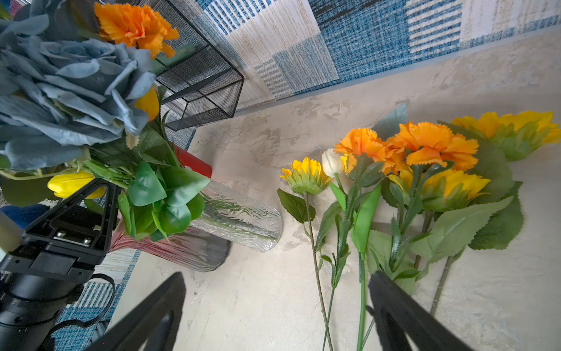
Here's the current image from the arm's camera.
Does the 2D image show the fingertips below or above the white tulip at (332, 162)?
In the 2D image, the fingertips are below the white tulip at (332, 162).
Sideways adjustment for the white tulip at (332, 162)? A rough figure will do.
About 9 centimetres to the right, I think.
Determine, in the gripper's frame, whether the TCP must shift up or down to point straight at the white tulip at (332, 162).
To aim directly at the white tulip at (332, 162), the end effector must shift, in its own frame, down.
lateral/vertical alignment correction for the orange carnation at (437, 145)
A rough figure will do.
Just 15 centimetres to the right and 3 centimetres up.
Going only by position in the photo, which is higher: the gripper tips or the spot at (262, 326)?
The gripper tips are higher in the photo.
